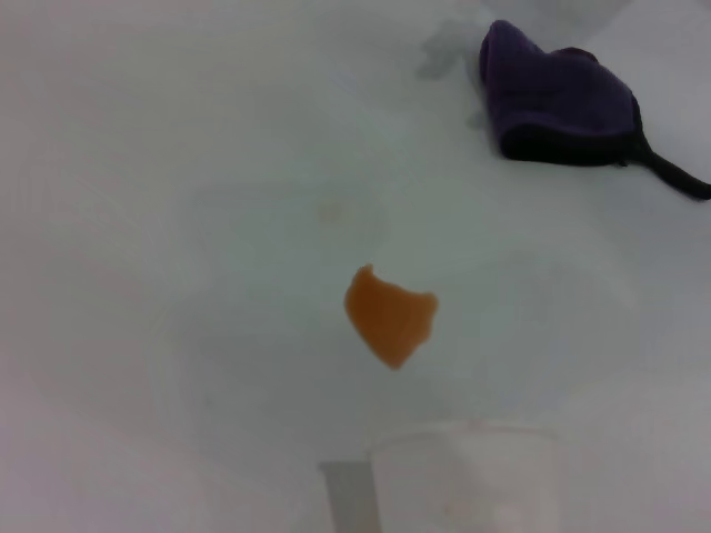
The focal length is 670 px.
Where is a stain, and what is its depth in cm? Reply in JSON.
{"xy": [391, 317], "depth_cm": 32.9}
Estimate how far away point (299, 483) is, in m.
0.274
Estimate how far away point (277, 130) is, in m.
0.387
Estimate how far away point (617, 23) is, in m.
0.523
